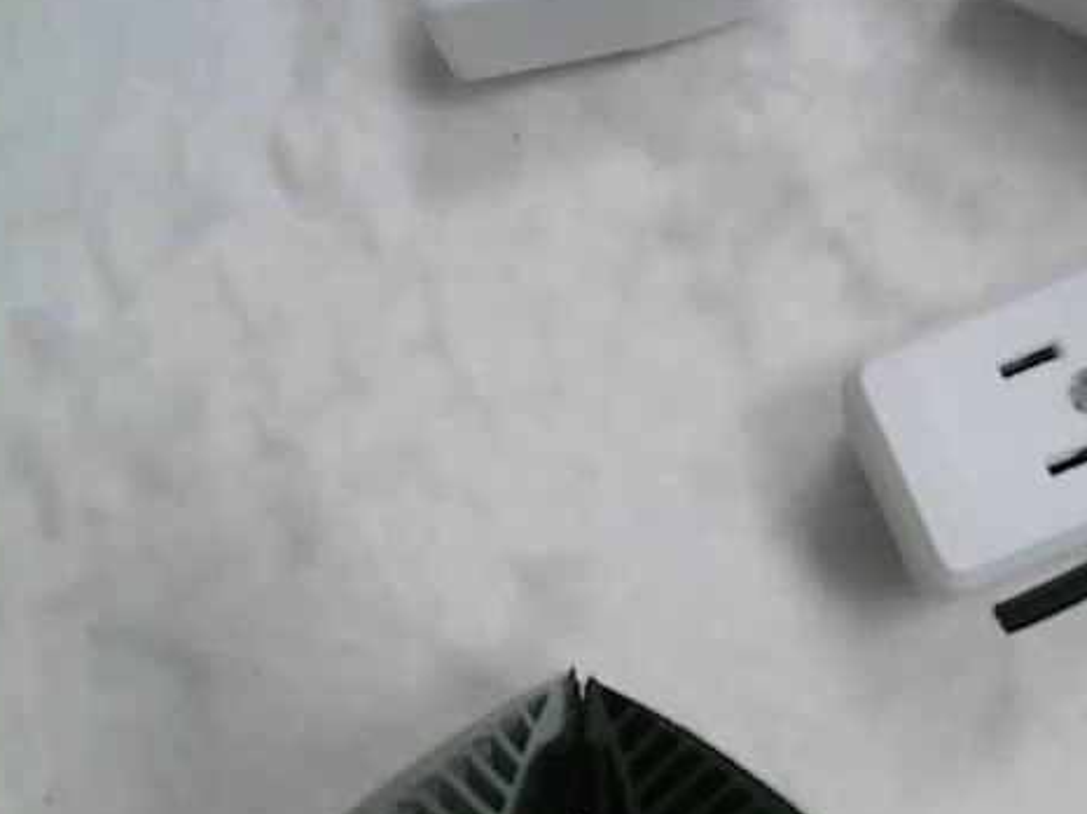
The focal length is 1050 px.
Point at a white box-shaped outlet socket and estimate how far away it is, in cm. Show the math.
Location: (508, 10)
Edges: (421, 12), (749, 12)
Size in pixels = 749 - 421 = 328 px
Real size ≈ 4.7 cm
Distance = focal length × real size / size in pixels = 1050 × 4.7 / 328 = 15.0 cm
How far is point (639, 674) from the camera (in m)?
0.15
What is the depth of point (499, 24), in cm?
14.7
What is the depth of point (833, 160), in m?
0.15
